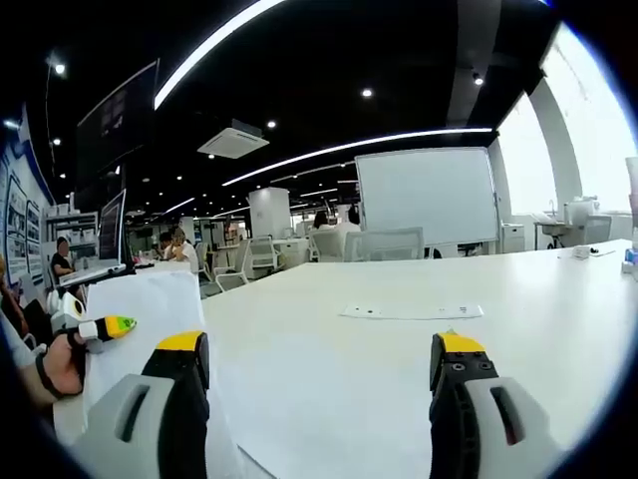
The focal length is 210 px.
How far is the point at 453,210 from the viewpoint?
1066mm

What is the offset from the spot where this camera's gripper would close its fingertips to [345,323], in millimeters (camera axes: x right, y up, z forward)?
(40, -104, 260)

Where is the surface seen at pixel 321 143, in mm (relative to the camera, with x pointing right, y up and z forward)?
(45, 2129, 4166)

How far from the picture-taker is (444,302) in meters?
0.397

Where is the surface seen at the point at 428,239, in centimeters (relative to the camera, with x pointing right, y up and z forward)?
(64.6, 2.0, 113.3)

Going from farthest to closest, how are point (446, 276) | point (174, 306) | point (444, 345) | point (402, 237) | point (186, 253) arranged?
point (186, 253), point (402, 237), point (446, 276), point (174, 306), point (444, 345)

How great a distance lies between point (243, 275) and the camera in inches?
85.39

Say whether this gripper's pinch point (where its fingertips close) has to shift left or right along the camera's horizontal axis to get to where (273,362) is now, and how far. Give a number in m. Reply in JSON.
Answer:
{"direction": "left", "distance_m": 0.080}

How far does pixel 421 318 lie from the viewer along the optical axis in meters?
0.350

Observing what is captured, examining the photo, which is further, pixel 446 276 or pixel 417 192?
pixel 417 192

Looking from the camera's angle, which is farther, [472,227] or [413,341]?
[472,227]

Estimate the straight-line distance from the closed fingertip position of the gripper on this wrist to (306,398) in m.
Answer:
0.144

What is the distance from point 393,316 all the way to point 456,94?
11.922 feet

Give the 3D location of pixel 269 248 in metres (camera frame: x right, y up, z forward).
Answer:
(-0.852, -0.112, 3.538)

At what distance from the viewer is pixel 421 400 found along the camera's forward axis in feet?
0.517

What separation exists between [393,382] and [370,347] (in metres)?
0.090

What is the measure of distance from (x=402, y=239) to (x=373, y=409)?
953 millimetres

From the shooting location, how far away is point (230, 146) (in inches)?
120.29

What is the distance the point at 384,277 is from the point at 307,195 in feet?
15.728

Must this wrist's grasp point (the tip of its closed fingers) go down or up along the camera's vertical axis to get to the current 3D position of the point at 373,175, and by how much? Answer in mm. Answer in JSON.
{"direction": "up", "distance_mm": 465}

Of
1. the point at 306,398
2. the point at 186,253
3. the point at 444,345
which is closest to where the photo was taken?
the point at 444,345

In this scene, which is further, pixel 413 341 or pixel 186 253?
pixel 186 253

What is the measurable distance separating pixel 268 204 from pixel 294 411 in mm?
5077

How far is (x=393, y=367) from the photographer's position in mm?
229

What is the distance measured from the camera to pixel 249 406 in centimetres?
17.6

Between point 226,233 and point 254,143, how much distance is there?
2788mm

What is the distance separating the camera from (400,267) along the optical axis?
30.94 inches
